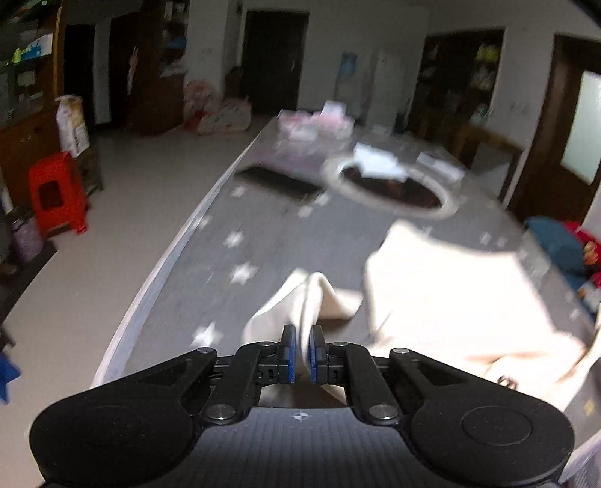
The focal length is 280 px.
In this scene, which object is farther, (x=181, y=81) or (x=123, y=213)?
(x=181, y=81)

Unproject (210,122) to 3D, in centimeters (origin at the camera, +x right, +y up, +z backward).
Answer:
(-110.2, 171.3, -293.2)

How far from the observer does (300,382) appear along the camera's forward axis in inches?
8.26

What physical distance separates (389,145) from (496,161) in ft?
7.360

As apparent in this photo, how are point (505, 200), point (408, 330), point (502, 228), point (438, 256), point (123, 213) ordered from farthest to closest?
1. point (505, 200)
2. point (123, 213)
3. point (502, 228)
4. point (438, 256)
5. point (408, 330)

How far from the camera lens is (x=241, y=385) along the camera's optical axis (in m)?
0.073

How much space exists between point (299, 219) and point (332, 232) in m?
0.053

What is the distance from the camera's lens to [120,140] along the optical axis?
2949mm

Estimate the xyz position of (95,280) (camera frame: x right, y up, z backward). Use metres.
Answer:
(-1.021, -0.080, -1.107)

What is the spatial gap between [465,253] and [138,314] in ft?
1.473

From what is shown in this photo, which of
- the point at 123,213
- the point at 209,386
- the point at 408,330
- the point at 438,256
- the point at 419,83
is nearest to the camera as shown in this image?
the point at 209,386

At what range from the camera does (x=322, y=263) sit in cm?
33.2

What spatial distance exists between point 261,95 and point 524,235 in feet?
15.567

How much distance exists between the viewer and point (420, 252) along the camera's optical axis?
14.40 inches

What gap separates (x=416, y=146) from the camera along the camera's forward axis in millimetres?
968

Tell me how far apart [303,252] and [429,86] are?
15.795ft

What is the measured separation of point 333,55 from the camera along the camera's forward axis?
12.131ft

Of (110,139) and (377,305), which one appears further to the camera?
(110,139)

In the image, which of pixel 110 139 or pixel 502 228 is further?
pixel 110 139

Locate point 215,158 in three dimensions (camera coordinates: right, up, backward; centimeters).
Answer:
(-82.8, 100.6, -243.0)

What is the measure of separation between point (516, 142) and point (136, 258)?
124.53 inches

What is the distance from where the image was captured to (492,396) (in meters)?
0.055

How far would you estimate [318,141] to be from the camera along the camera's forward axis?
779mm
